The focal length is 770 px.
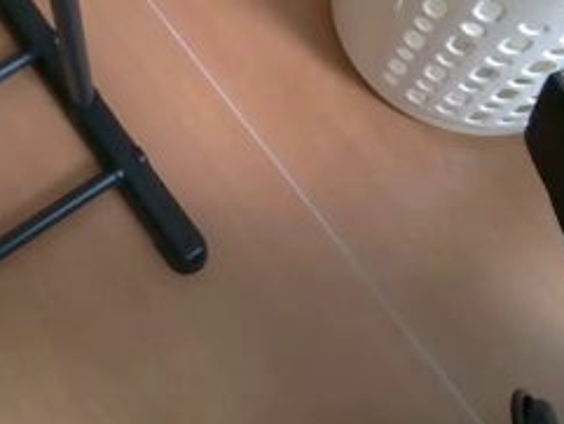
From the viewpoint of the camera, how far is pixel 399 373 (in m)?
0.806

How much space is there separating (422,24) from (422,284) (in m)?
0.287

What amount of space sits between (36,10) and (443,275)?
1.736 feet

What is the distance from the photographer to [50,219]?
76.7 centimetres

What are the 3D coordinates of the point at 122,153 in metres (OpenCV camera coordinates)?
(-0.166, -0.062, 0.789)

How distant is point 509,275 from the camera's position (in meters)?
0.856

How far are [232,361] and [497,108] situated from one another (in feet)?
1.201

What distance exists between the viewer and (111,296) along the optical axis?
0.782m

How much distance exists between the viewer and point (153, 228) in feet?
2.579

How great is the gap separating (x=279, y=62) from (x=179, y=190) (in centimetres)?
19.6

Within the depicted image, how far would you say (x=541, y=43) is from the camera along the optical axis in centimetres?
63.0

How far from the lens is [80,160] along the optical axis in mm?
814

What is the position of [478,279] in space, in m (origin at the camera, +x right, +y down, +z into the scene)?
(0.206, 0.070, 0.850)

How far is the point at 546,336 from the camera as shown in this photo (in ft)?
2.767

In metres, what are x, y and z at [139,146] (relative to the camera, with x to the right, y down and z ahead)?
(-0.152, -0.070, 0.806)

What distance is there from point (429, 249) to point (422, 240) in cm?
1.2

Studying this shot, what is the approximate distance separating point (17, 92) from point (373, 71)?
39.2 centimetres

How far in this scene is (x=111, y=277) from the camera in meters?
0.787
